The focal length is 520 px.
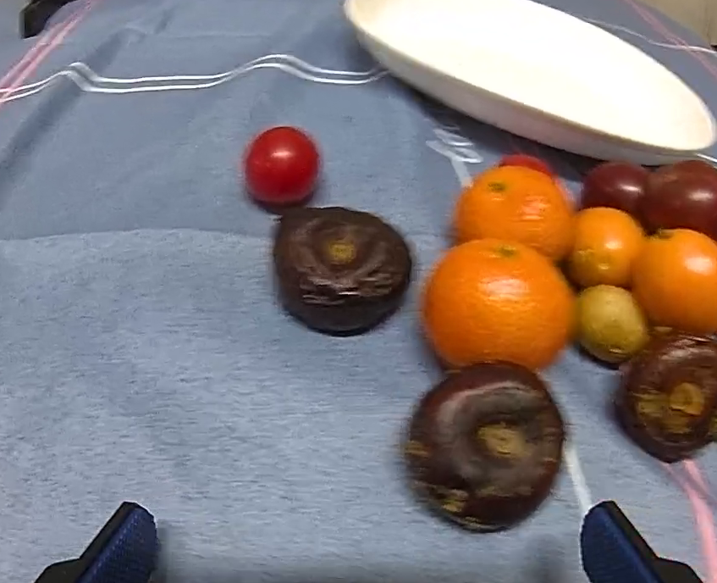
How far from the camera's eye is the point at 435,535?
0.121 m

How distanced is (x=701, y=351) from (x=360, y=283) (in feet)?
0.353

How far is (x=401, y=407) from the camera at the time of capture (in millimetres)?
147

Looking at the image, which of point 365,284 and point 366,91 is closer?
point 365,284

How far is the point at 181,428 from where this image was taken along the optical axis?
133 mm

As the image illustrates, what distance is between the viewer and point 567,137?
22.9cm

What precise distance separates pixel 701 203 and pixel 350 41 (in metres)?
0.252

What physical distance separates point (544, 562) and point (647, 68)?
388 millimetres

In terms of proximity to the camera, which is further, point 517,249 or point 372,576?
point 517,249

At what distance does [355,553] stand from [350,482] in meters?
0.019

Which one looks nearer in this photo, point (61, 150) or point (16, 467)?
point (16, 467)

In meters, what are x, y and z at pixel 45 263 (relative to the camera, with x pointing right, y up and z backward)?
(-0.114, 0.014, -0.166)

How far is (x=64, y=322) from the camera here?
151 millimetres

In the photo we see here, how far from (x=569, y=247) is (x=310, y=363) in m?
0.099

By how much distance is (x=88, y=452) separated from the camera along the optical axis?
0.408ft

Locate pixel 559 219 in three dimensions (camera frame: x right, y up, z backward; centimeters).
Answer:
(6.9, 2.6, -17.1)

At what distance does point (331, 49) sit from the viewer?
0.315 m

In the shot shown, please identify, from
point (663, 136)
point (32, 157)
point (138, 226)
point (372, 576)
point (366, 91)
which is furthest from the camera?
point (663, 136)

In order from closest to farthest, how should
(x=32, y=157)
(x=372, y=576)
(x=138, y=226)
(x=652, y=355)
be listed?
(x=372, y=576), (x=652, y=355), (x=138, y=226), (x=32, y=157)

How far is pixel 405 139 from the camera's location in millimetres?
244

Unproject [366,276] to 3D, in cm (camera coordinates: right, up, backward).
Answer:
(0.3, 0.5, -15.7)

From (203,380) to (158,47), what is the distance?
264 millimetres

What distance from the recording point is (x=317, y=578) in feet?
0.363
